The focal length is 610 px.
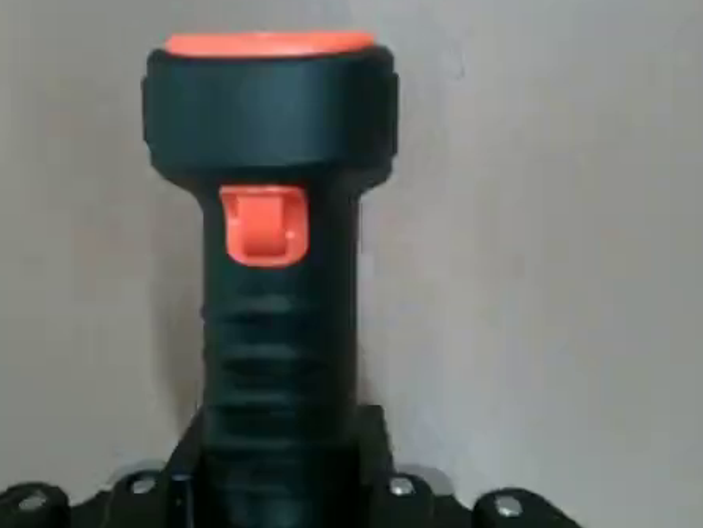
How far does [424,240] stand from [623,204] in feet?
0.217

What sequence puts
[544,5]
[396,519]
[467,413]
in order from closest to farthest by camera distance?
[396,519] → [544,5] → [467,413]

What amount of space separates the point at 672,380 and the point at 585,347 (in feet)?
0.107

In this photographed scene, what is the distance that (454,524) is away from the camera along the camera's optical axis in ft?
0.357

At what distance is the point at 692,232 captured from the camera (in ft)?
0.674

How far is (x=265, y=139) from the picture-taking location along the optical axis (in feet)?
0.340

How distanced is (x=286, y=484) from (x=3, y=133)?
0.154 m

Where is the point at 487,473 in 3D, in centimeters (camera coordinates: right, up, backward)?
(4.8, -7.4, -22.0)

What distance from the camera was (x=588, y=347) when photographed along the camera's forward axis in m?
0.212

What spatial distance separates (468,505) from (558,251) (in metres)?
0.095

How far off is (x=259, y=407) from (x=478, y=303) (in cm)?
10.9

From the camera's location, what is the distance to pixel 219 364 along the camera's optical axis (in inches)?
4.74

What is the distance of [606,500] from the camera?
0.222 m

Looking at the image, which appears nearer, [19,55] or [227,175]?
[227,175]

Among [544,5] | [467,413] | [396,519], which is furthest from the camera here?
[467,413]

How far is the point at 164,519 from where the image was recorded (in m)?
0.100

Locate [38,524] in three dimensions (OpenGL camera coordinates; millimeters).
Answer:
(-51, -42, -98)

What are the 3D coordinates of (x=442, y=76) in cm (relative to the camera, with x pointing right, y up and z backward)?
(2.9, 6.0, -19.5)

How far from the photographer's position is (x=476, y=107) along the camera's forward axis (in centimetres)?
19.7

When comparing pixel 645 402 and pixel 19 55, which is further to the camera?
pixel 645 402

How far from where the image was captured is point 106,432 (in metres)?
0.215

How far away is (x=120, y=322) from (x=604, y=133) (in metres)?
0.173
